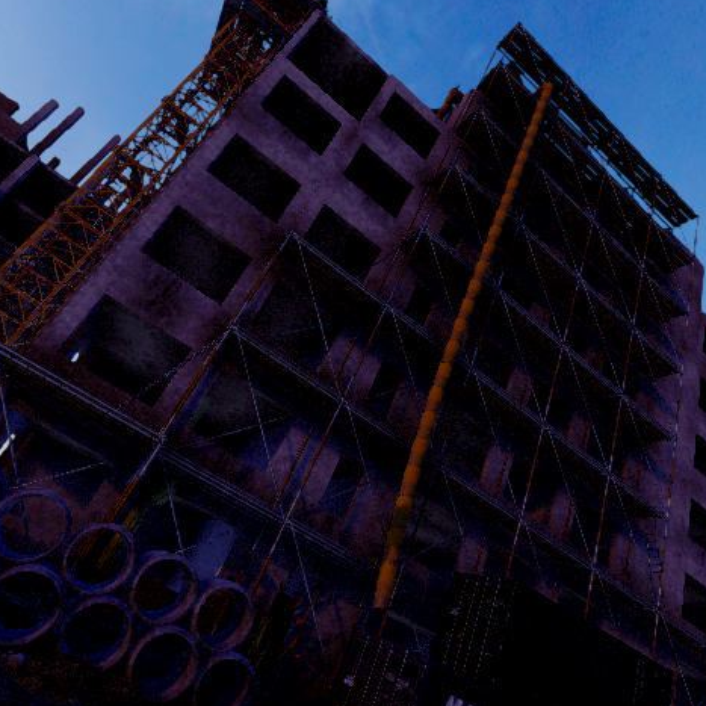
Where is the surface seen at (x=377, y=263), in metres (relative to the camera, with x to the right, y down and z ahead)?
(0.86, -3.29, 18.53)

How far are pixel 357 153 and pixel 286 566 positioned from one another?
1745 cm

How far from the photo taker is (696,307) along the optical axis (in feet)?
105

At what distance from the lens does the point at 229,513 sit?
543 inches

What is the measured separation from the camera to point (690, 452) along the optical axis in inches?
1058

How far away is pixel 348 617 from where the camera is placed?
48.0 ft

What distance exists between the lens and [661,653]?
2093 cm

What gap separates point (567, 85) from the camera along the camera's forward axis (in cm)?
2778

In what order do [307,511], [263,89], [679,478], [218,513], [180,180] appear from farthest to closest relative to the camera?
[679,478] > [263,89] > [180,180] > [307,511] > [218,513]

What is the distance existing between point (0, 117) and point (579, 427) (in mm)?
50206

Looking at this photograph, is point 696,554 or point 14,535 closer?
point 14,535

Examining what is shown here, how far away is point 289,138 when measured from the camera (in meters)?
19.2

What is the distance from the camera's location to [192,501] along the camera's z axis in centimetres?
1340

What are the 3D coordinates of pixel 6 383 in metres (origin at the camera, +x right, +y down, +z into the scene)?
(-8.78, 0.78, 11.85)

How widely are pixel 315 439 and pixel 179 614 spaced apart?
797 centimetres

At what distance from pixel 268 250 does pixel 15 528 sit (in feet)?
36.7

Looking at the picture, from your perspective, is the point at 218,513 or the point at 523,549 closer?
the point at 218,513

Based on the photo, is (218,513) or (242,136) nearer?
(218,513)

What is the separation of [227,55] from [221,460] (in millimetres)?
30211

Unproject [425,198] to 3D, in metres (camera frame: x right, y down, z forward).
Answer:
(3.15, -6.74, 22.10)

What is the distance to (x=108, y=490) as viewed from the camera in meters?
12.4

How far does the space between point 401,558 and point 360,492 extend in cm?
270

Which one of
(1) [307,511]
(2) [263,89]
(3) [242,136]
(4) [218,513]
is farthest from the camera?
(2) [263,89]
